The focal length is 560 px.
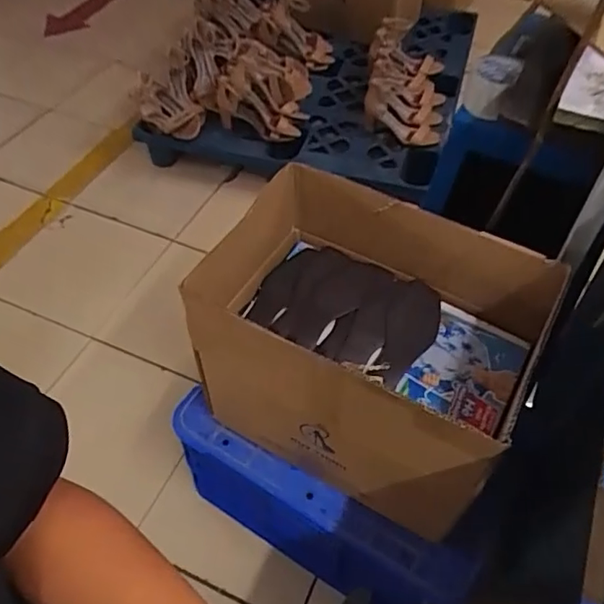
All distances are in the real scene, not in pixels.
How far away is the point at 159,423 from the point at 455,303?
85.2cm

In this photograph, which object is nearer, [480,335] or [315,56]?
[480,335]

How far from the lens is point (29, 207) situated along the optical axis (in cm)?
188.1

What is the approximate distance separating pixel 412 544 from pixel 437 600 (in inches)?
3.72

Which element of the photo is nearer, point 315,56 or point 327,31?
point 315,56

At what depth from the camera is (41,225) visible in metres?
1.849

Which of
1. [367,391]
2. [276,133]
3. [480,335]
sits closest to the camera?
[367,391]

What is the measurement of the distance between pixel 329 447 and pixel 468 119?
1.894ft

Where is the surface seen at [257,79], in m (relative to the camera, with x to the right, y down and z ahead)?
(-0.144, -0.715, 1.851)

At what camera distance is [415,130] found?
1.793 m

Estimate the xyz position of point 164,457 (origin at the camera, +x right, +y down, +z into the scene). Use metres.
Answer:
(-0.345, 0.390, 1.375)

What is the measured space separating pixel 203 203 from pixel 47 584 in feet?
5.049

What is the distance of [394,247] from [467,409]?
10.68 inches

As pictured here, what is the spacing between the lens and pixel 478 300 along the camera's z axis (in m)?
0.865

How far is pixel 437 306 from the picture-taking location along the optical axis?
88.1cm

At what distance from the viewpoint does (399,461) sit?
72.3 centimetres

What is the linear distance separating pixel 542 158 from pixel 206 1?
5.910 feet

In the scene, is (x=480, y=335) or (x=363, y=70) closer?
(x=480, y=335)

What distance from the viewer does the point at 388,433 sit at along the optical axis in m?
0.683

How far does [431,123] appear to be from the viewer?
6.037 ft

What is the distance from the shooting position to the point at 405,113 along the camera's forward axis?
1855 millimetres

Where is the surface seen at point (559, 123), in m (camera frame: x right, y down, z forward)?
(0.327, -0.226, 0.720)

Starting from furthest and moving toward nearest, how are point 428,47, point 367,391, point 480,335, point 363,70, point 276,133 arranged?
point 428,47
point 363,70
point 276,133
point 480,335
point 367,391
